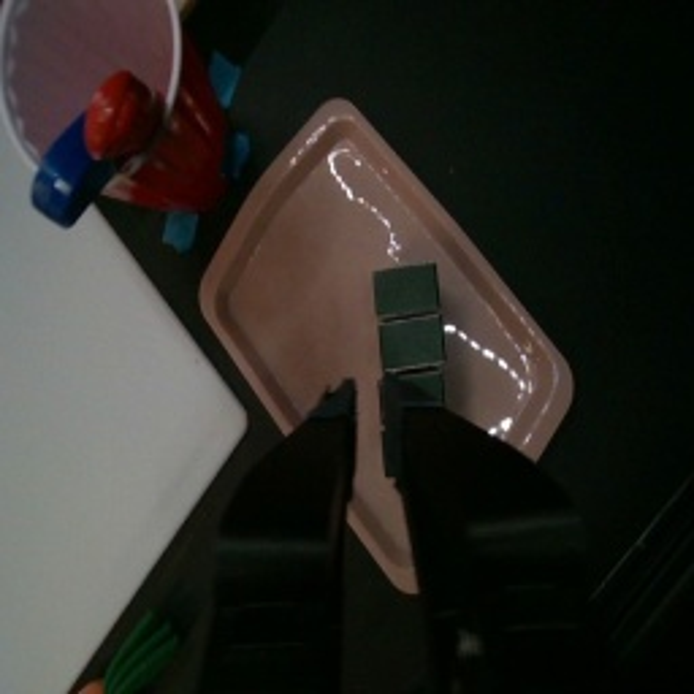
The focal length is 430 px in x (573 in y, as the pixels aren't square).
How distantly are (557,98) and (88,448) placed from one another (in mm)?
379

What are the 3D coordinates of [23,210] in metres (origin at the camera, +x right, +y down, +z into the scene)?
(-0.261, -0.082, 0.335)

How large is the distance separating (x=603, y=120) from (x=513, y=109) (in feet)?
0.183

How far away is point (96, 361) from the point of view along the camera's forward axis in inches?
12.52

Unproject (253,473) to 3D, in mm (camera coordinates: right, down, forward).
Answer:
(-20, 19, 86)

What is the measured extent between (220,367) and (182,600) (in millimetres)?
127

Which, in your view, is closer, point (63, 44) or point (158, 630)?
point (63, 44)

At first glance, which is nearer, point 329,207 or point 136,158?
point 136,158

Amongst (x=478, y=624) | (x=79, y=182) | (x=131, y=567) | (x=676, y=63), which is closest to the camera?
(x=478, y=624)

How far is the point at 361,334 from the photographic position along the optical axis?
288 mm

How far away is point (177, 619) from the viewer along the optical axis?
29.9 cm

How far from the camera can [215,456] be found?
298 mm

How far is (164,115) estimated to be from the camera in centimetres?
18.7

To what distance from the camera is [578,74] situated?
0.273 metres

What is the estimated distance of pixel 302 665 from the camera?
64mm

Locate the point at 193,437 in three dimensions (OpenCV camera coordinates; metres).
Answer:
(-0.111, 0.048, 0.301)

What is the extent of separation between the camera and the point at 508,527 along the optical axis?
0.071 metres

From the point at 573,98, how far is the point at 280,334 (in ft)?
0.743

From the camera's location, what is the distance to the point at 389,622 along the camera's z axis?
0.906ft

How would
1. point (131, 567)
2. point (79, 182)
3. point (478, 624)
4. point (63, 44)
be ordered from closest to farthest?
point (478, 624) < point (79, 182) < point (63, 44) < point (131, 567)

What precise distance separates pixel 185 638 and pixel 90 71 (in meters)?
0.275

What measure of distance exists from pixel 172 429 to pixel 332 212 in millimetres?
163
